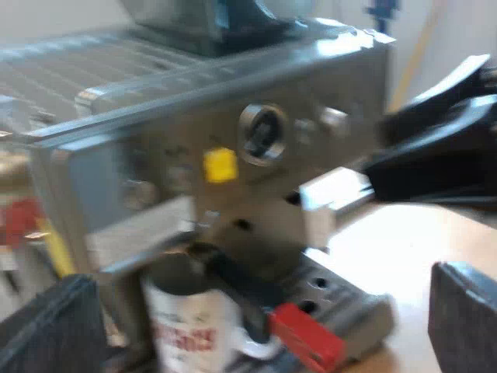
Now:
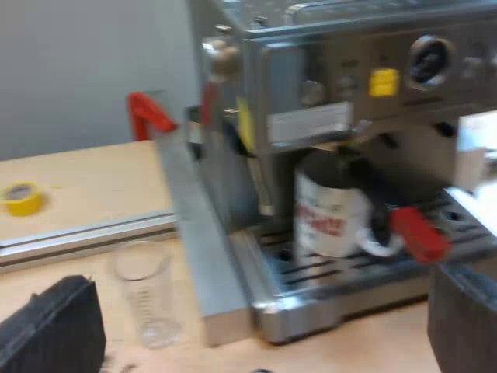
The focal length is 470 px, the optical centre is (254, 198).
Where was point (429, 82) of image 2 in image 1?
[267, 155]
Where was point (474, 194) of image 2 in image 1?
[327, 249]
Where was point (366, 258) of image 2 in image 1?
[248, 364]
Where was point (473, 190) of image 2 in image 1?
[326, 246]
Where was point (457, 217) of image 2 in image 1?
[325, 283]
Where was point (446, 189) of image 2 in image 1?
[304, 253]
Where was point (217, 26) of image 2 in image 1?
out of view
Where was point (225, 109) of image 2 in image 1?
[26, 235]
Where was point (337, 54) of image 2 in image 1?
[158, 143]
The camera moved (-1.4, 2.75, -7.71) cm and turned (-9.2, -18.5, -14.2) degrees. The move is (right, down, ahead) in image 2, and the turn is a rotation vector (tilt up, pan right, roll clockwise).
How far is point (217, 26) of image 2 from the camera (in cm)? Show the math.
Match in image 1: out of view, so can't triangulate
Depth ≈ 39.5 cm
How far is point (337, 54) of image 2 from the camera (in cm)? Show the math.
Match in image 1: (158, 143)
Lens distortion: small
With the camera's turn undone = (158, 143) rotated by (9.2, 18.5, 14.2) degrees = (336, 62)
Shift in y = 62 − 54 = 8 px, too small to triangulate
Depth ≈ 35.1 cm
